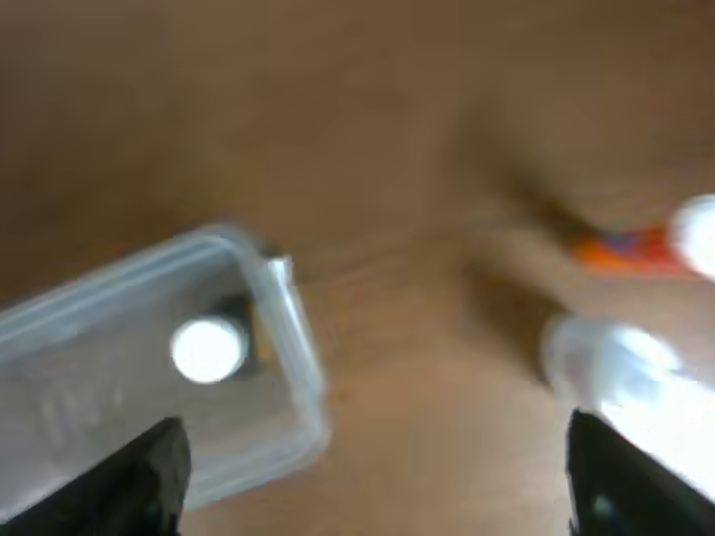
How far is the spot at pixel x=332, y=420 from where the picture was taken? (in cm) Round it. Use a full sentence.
The spot at pixel x=332, y=420 sits 35cm from the camera.
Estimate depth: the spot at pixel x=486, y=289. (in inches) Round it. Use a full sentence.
In this image, the depth of the spot at pixel x=486, y=289 is roughly 13in.
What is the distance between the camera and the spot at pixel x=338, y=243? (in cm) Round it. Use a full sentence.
In camera coordinates, the spot at pixel x=338, y=243 has a depth of 35cm.
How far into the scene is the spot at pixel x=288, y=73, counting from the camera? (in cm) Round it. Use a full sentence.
Measured from the camera, the spot at pixel x=288, y=73 is 36cm away.
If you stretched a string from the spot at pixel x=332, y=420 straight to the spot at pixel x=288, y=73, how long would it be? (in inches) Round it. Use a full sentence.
The vector from the spot at pixel x=332, y=420 to the spot at pixel x=288, y=73 has a length of 10in.
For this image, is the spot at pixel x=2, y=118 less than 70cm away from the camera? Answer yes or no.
Yes
